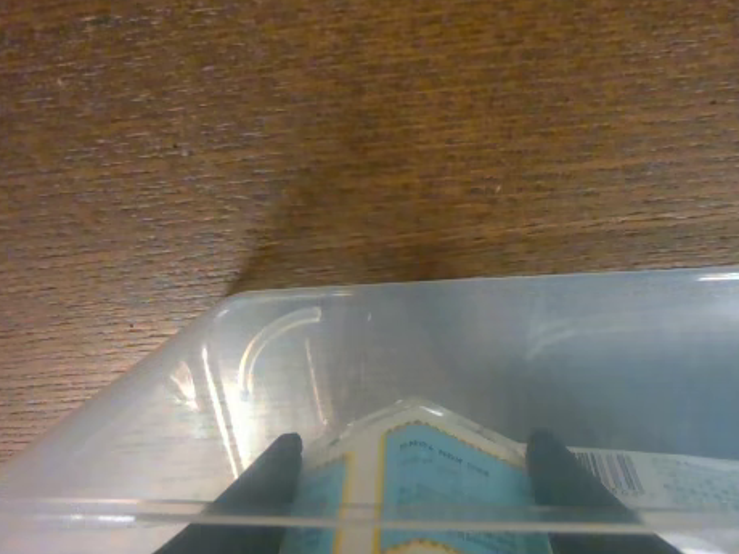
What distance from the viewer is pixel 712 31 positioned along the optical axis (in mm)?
85

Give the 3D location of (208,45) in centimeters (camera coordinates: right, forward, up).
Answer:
(-3.1, 10.5, 4.5)

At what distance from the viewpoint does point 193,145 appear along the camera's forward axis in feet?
0.37

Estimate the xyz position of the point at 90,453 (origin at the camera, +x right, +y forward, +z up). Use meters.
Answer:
(-0.076, 0.151, -0.049)

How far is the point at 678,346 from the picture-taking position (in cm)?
10.5

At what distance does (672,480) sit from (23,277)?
0.16 metres

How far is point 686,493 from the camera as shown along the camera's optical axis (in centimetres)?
11.0

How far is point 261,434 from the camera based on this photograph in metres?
0.14

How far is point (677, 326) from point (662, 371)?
1.1 centimetres

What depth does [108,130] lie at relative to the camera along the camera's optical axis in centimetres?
11.6

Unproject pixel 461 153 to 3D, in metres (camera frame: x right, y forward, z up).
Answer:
(0.018, 0.102, 0.024)

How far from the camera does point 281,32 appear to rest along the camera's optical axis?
0.332ft

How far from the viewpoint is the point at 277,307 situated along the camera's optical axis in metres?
0.12

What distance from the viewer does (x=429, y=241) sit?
11.0 centimetres

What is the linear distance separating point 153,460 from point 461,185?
0.365ft

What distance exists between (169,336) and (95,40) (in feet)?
0.22

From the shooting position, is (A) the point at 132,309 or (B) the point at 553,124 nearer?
(B) the point at 553,124

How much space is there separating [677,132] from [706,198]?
0.047 ft

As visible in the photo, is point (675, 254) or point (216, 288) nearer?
point (675, 254)

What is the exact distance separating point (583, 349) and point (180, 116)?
0.322ft
